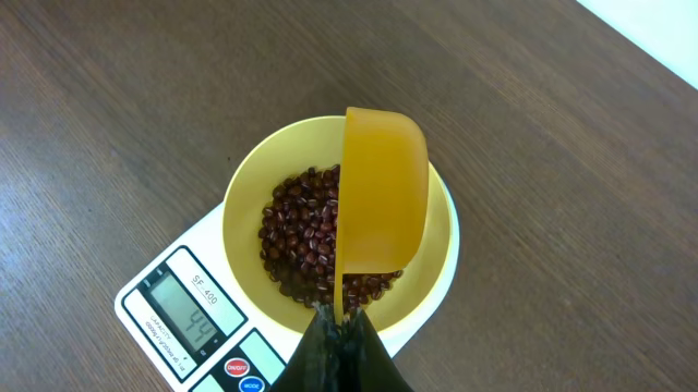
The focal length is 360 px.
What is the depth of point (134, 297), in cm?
23.0
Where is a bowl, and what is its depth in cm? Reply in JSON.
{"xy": [303, 146], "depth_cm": 21.4}
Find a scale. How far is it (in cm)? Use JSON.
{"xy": [214, 344], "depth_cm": 22.2}
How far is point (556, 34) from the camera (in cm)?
34.2
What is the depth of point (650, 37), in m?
0.328
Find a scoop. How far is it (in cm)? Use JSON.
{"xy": [384, 179], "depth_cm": 11.3}
